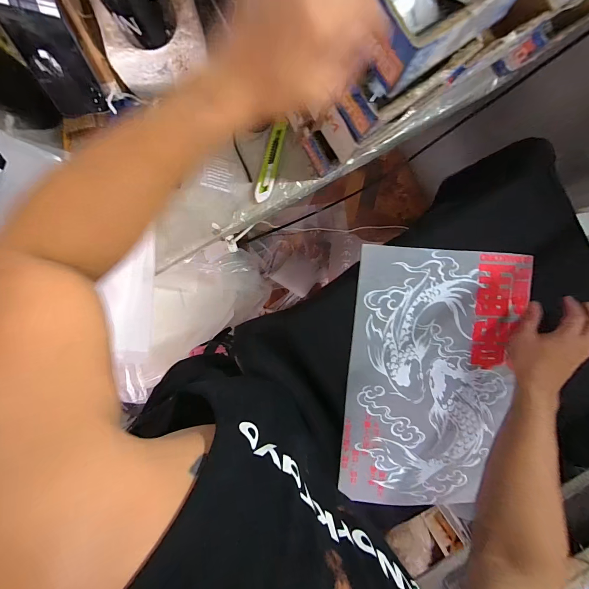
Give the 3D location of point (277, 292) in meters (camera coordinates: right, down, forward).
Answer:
(-0.074, -0.009, 1.348)

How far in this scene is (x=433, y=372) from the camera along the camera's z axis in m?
0.499

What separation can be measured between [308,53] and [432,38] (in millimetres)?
130

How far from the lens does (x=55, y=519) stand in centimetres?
12.9

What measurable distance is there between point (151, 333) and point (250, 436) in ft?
1.383

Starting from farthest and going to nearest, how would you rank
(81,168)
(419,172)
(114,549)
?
(419,172) → (81,168) → (114,549)

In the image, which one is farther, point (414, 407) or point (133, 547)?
point (414, 407)

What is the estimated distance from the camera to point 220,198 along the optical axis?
581 mm

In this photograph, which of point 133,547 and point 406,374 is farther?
point 406,374

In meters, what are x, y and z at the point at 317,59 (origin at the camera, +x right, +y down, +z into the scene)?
(0.017, -0.176, 0.231)

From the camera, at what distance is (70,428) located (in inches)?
6.20

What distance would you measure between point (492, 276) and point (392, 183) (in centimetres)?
96.3

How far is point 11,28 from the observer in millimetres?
395

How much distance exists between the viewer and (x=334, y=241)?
1.253 meters

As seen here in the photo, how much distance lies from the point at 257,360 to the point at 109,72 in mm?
496

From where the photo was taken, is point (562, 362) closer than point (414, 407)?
Yes

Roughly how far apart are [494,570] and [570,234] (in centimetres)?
50.0

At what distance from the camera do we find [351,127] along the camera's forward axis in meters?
0.416

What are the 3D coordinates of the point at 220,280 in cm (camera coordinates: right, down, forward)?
(-19.9, -3.8, 82.9)

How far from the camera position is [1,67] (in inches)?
16.84

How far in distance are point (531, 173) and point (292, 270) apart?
93.5 cm

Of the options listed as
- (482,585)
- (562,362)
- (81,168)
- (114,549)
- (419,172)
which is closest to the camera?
(114,549)

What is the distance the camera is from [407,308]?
487 mm
